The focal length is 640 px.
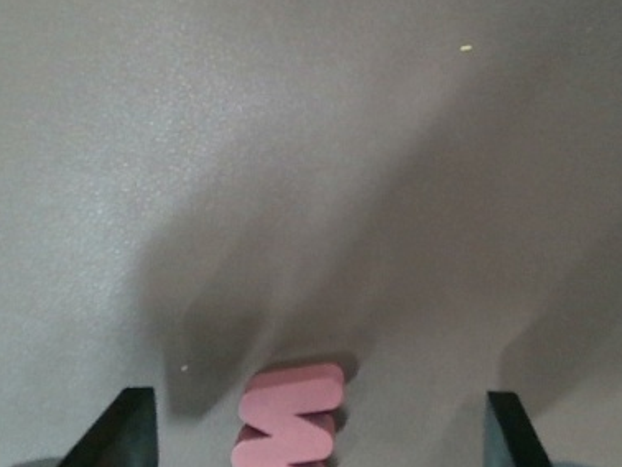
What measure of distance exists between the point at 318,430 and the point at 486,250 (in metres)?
0.059

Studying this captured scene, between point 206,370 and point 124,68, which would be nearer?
point 124,68

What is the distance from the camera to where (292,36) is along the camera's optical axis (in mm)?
139

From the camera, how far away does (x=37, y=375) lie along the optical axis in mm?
171

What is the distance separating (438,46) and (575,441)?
0.344ft

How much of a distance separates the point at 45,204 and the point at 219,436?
0.072 m

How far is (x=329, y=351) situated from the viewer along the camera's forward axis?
0.160 m

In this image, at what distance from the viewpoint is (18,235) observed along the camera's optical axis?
0.525ft

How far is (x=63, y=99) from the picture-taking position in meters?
0.149

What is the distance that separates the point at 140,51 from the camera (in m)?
0.144

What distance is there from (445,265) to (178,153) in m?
0.068

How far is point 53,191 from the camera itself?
6.13 inches

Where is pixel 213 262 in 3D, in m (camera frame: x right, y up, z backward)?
(-0.023, -0.007, -0.157)

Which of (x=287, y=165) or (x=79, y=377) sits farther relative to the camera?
(x=79, y=377)

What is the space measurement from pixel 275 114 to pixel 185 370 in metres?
0.069

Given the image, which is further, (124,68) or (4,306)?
(4,306)

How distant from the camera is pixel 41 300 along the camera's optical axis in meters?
0.164

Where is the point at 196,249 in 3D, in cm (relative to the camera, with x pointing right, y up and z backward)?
(-2.7, -0.3, -15.6)

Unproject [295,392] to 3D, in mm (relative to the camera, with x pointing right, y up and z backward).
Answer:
(-3, -38, -156)

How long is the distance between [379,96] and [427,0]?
0.91 inches

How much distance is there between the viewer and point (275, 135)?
0.146 metres
